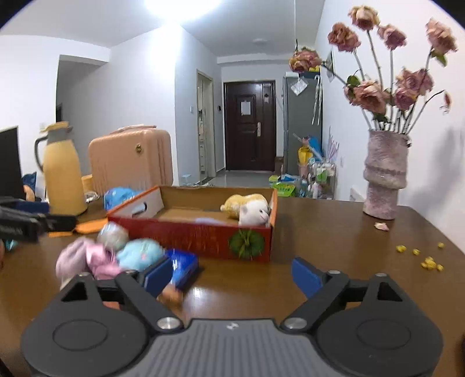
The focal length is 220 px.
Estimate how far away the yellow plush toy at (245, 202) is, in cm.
50.8
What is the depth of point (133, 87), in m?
2.601
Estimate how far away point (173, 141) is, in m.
2.776
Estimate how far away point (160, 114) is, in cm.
266.9
